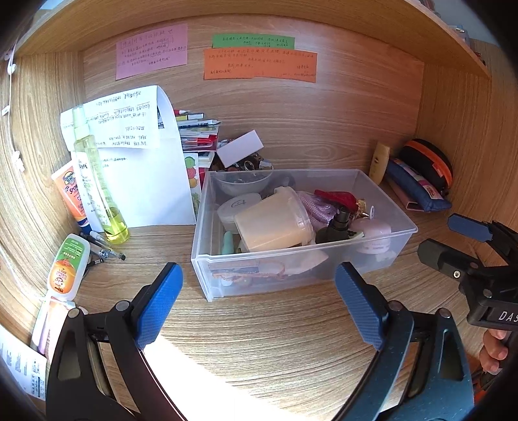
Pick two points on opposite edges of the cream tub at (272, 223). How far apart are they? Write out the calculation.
Actual size ≈ 6.6 cm
Opposite edges: (240, 236), (306, 210)
Size in the image = √((306 − 240)² + (236 − 210)²) = 71 px
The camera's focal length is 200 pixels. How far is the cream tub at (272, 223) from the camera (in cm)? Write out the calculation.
Distance from the camera = focal length × actual size / size in the image = 200 × 6.6 / 71 = 18.6 cm
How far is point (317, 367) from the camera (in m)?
0.140
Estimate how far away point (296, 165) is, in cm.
41.8
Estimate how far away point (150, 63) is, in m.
0.246
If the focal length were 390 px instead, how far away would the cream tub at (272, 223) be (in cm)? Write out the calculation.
Distance from the camera = focal length × actual size / size in the image = 390 × 6.6 / 71 = 36.3 cm
